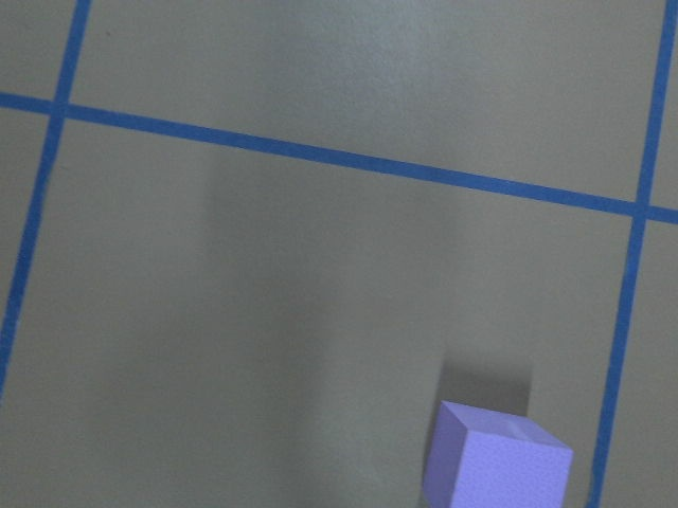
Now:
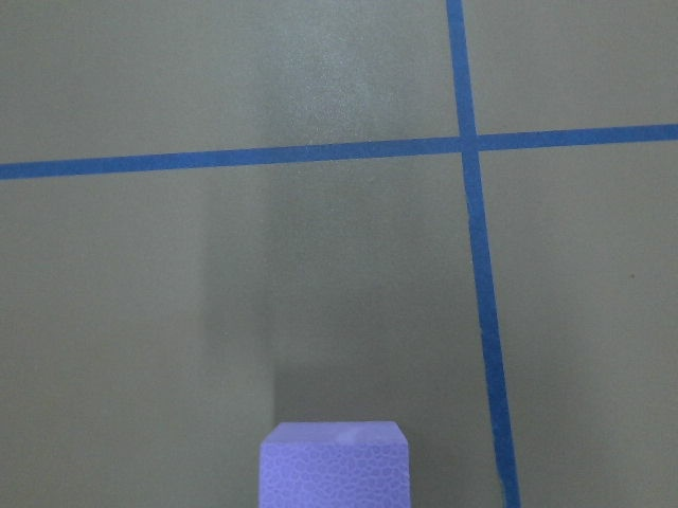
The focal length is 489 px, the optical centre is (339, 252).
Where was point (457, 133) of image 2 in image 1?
[633, 199]
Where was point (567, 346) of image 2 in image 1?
[668, 391]
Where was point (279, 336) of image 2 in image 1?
[453, 332]
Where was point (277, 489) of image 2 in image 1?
[474, 463]
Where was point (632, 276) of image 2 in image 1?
out of view
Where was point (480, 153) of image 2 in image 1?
[647, 221]
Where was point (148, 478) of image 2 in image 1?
[332, 418]
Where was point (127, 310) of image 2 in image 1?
[335, 283]
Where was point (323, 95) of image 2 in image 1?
[532, 136]
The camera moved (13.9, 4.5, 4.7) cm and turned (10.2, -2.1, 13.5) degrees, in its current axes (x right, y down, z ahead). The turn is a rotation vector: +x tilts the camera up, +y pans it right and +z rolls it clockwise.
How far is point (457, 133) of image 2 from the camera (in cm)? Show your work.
Same point in image 1: (633, 199)
Lens distortion: small
With the camera's turn undone = (633, 199) rotated by (-10.2, 2.1, -13.5) degrees = (642, 216)
Shift in x = 642 − 457 = 185 px
Pixels from centre = 642 − 339 = 303 px
Depth = (focal length × move right − pixels from centre × move ahead) ÷ shift = (489 × 13.9 − 303 × 4.7) ÷ 185 = (6797.1 − 1424.1) ÷ 185 = 5373 ÷ 185 = 29.0 cm
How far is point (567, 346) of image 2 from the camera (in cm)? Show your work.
Same point in image 1: (668, 391)
Lens distortion: small
With the camera's turn undone = (668, 391) rotated by (-10.2, 2.1, -13.5) degrees = (750, 403)
Shift in x = 750 − 567 = 183 px
Pixels from centre = 750 − 339 = 411 px
Depth = (focal length × move right − pixels from centre × move ahead) ÷ shift = (489 × 13.9 − 411 × 4.7) ÷ 183 = (6797.1 − 1931.7) ÷ 183 = 4865.4 ÷ 183 = 26.6 cm
